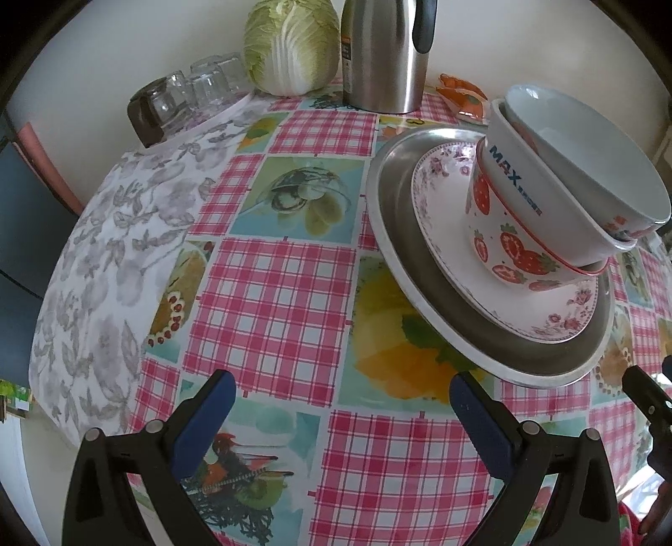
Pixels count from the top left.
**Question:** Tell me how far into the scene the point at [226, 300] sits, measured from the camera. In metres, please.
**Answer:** approximately 0.195 meters

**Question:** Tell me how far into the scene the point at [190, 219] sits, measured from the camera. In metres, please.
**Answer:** approximately 0.233 meters

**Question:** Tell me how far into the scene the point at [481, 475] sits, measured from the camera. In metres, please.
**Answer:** approximately 0.132 meters

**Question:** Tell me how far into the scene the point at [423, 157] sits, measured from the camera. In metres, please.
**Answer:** approximately 0.168 meters

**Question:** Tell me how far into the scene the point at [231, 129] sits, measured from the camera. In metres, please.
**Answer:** approximately 0.302 meters

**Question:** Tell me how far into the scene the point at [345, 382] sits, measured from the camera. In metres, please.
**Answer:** approximately 0.168 meters

